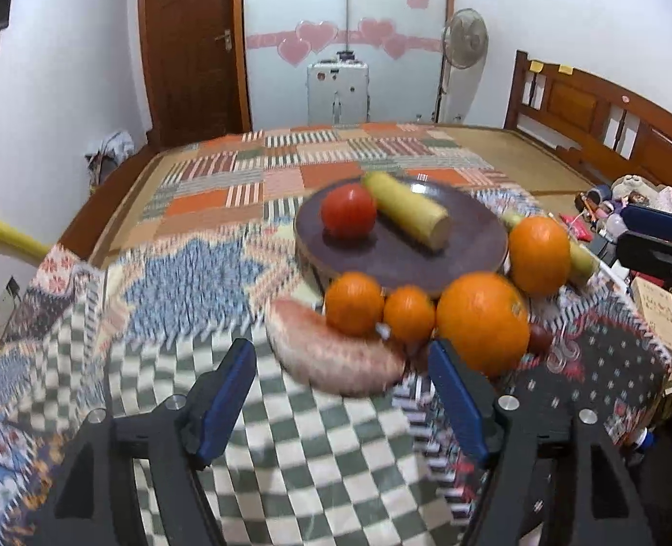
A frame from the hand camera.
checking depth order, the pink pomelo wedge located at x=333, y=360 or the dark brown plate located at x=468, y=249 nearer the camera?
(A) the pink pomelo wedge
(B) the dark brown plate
A
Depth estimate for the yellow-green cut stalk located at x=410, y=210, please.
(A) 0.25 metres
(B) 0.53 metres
A
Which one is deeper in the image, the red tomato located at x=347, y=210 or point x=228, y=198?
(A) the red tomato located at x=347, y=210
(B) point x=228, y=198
B
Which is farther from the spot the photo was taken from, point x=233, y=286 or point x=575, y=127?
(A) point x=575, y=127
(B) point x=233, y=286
A
